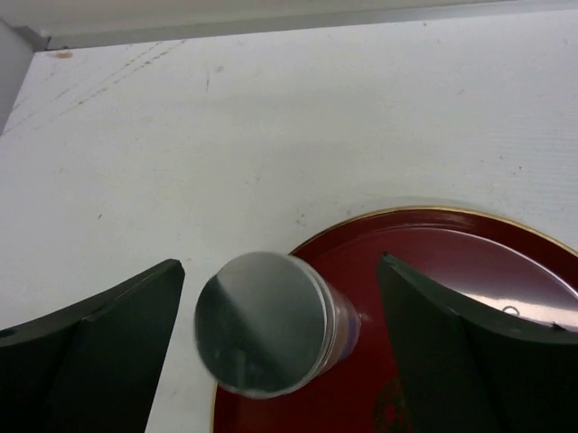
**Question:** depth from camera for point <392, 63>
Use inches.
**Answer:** roughly 13.1in

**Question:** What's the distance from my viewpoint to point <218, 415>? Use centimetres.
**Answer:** roughly 26.4cm

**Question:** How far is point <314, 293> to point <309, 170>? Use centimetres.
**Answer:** roughly 20.0cm

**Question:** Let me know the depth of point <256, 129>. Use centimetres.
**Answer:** roughly 35.2cm

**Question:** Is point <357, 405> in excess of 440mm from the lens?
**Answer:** nope

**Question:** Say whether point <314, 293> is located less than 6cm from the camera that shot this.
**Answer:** nope

